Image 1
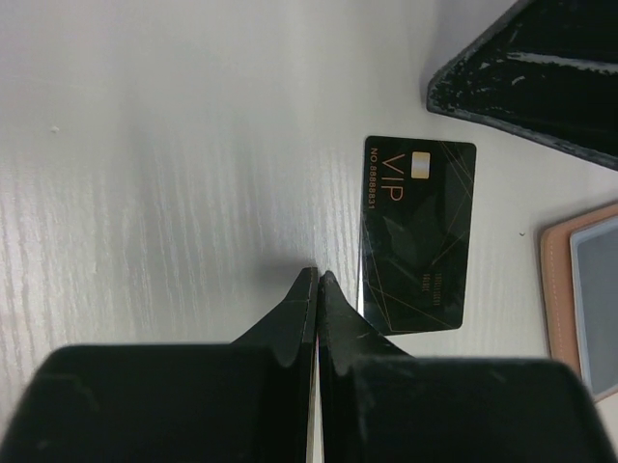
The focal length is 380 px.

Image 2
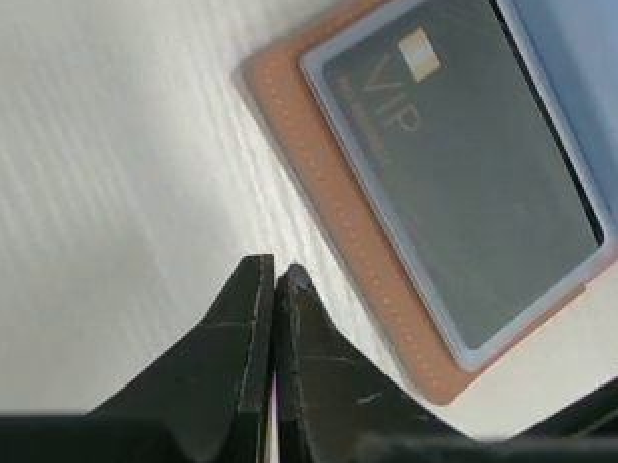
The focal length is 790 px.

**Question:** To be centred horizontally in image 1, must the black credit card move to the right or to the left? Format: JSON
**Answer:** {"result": "left"}

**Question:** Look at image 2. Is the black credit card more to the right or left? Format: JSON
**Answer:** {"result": "right"}

